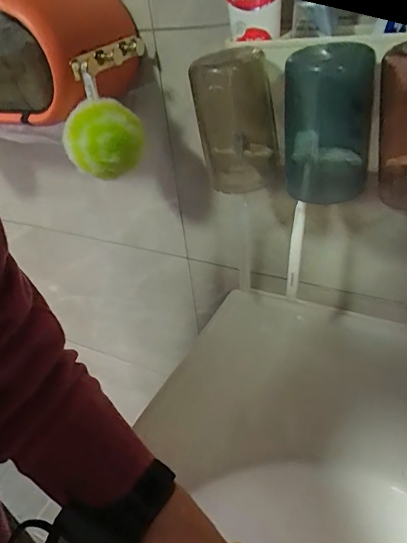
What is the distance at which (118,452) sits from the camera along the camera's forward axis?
0.339 meters

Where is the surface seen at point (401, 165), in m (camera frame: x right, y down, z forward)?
(0.166, -0.089, 0.357)

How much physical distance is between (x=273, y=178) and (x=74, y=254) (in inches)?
18.35

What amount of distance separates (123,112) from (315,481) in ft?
1.317

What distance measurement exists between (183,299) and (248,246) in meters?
0.186

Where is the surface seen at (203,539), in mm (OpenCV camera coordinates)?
(0, 202, 321)

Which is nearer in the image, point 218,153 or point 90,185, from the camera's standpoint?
point 218,153

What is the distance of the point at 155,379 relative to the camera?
879 mm

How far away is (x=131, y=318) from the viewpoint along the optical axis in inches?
31.97

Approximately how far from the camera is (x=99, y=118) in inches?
16.18

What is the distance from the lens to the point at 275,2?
16.06 inches

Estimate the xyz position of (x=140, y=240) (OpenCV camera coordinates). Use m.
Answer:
(-0.098, -0.048, 0.663)

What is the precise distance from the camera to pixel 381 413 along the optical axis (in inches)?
24.10

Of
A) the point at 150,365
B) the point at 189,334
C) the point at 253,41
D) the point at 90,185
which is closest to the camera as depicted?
the point at 253,41

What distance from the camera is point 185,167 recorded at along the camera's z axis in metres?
0.544

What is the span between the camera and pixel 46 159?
65.7 centimetres

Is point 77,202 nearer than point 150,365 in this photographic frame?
Yes

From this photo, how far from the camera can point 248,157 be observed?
1.279 ft

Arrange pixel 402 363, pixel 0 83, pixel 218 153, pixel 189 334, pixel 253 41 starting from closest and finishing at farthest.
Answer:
pixel 253 41 < pixel 218 153 < pixel 0 83 < pixel 402 363 < pixel 189 334

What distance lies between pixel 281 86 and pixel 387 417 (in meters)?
0.485

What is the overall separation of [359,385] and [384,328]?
4.53 inches

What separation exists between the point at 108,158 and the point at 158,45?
0.501 ft
